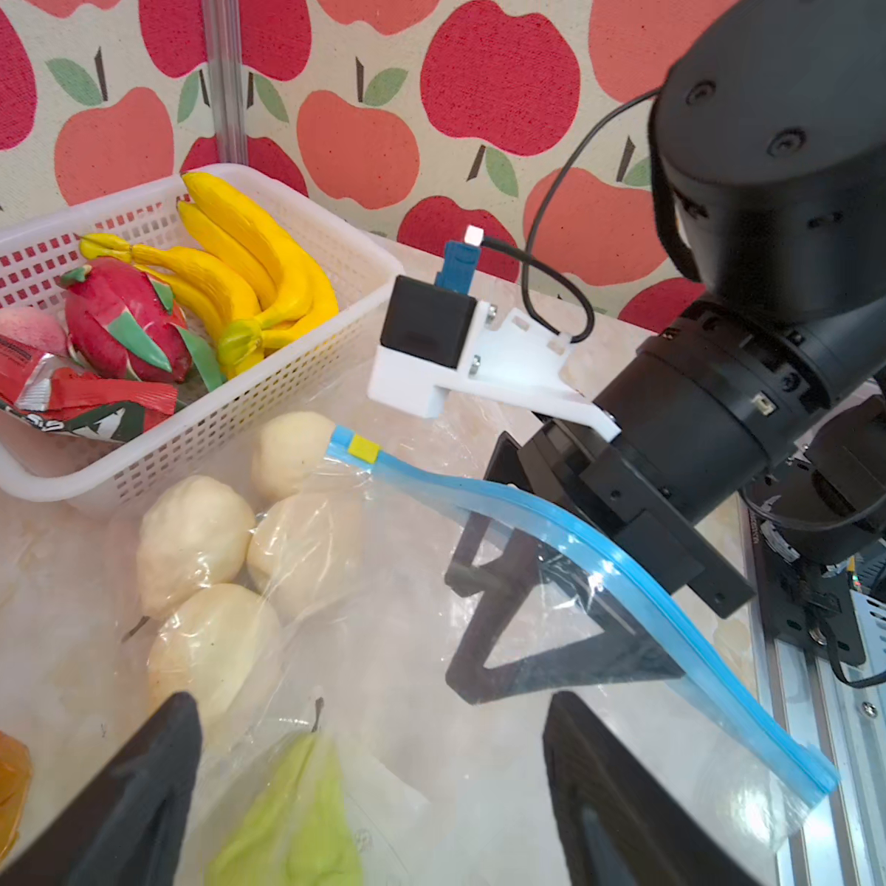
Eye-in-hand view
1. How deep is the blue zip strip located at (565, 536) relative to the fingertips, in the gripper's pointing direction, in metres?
0.057
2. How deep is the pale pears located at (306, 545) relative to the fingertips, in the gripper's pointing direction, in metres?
0.196
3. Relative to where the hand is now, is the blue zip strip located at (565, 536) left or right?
right
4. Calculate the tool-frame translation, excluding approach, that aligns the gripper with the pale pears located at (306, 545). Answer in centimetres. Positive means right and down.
(-4.5, 12.0)
